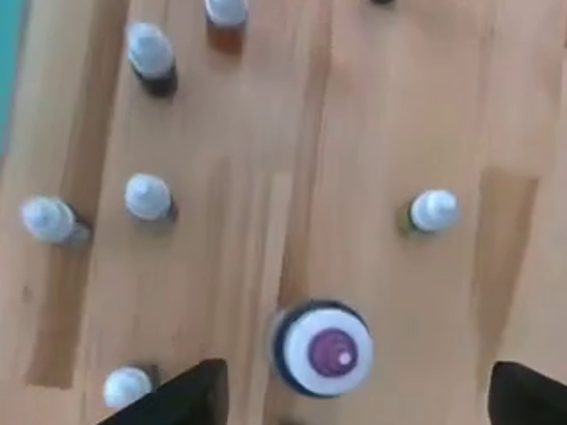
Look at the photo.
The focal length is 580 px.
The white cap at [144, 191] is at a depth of 8.9 inches.
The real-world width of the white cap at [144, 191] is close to 0.7 inches.
